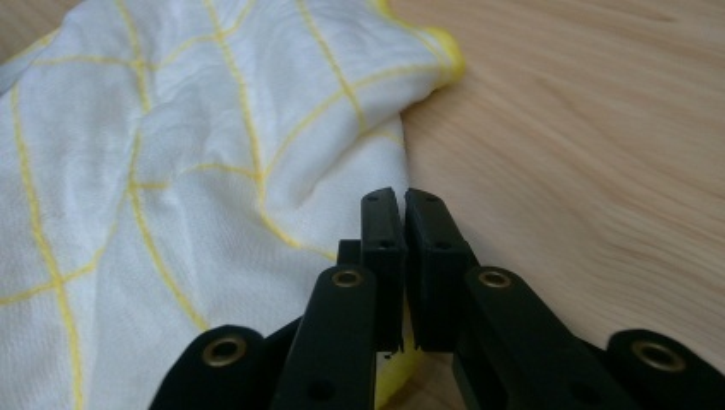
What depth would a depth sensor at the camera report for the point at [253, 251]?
103 mm
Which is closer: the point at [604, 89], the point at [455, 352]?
The point at [455, 352]
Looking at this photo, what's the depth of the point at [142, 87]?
173 mm
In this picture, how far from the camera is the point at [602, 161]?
124 mm
